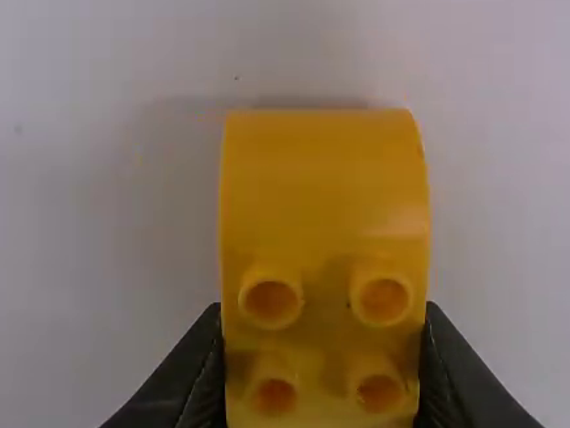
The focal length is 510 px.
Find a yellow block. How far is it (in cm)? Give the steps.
Pixel: (327, 208)
Edges: (222, 276), (426, 276)
Apparent size = 426 - 222 = 204 px
Real size ≈ 3.0 cm
Depth = focal length × real size / apparent size = 510 × 3.0 / 204 = 7.5 cm
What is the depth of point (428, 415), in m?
0.08
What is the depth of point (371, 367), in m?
0.08
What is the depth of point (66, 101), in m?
0.09
